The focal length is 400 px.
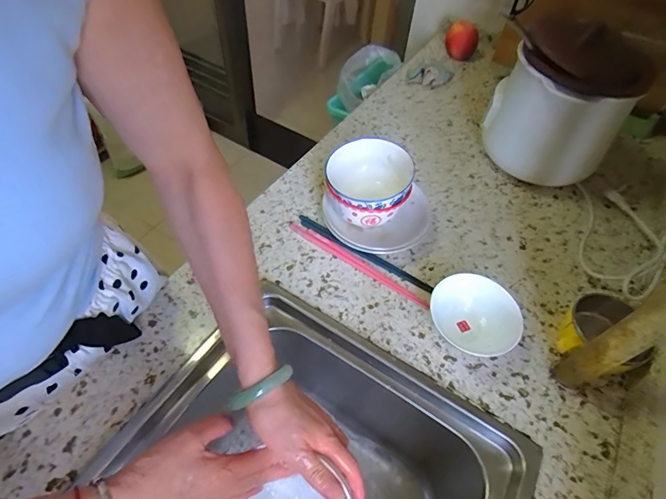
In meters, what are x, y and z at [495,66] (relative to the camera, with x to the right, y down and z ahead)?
(0.376, -0.424, 0.925)

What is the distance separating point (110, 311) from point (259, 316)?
0.17m

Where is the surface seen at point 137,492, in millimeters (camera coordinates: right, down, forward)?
(-149, 185, 304)

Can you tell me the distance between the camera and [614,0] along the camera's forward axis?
664 mm

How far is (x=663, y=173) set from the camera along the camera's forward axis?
0.72m

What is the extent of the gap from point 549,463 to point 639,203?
1.727 ft

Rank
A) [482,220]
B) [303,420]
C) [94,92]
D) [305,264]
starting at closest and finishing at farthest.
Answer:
1. [94,92]
2. [303,420]
3. [305,264]
4. [482,220]

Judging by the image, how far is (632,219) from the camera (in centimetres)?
67.5

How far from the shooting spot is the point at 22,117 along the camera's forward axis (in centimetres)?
19.5

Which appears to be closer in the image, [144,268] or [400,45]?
[144,268]

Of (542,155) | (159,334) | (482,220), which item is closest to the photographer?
(159,334)

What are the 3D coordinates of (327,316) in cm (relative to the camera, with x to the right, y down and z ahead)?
(-0.7, 8.9, 53.2)

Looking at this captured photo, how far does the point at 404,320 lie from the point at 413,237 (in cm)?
13.8

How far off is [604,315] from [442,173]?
0.34 meters

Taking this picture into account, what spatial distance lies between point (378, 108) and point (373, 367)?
0.55 metres

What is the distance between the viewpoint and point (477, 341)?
0.52 m

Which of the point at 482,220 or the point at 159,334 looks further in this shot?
the point at 482,220

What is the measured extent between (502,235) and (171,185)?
1.656ft

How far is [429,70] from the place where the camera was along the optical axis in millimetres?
881

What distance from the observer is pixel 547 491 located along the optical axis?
429mm

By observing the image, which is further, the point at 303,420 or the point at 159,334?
the point at 159,334

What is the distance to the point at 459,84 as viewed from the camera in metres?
0.89

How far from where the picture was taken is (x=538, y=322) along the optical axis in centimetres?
55.2
